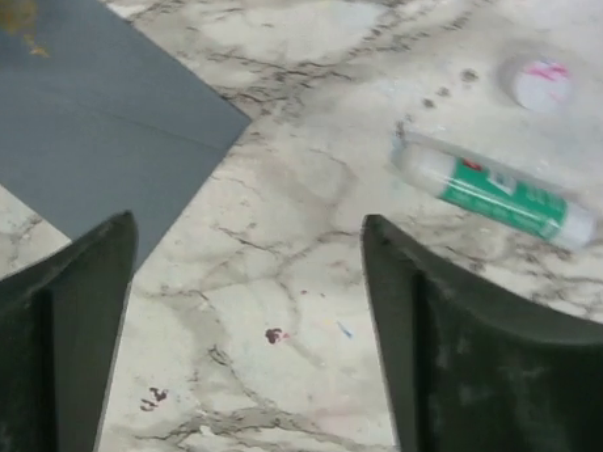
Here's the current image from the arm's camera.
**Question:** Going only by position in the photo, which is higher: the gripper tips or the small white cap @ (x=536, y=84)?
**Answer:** the small white cap @ (x=536, y=84)

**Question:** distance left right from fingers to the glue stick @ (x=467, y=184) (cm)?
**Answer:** right 8.6 cm

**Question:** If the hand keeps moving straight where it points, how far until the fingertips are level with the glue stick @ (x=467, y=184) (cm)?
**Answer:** 4.4 cm

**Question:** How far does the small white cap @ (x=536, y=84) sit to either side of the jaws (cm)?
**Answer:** right 10.6 cm

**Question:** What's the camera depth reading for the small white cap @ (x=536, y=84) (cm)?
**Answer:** 18.9 cm

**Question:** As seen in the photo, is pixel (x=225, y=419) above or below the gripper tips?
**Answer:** below

